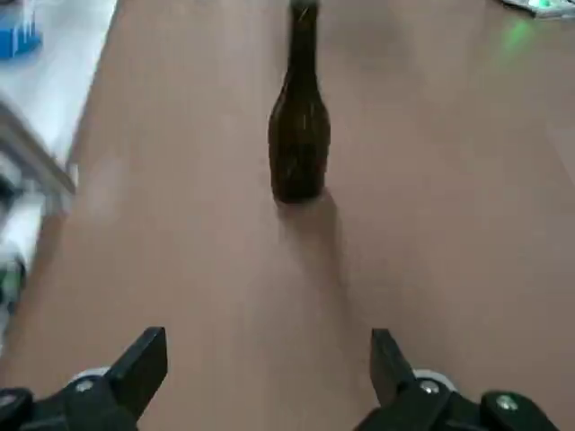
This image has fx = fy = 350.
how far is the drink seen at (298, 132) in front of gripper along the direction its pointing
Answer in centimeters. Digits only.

30.8

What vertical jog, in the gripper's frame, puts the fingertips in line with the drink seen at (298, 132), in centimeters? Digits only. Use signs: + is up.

12.5

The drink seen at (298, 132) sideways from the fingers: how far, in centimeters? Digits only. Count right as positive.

1.5

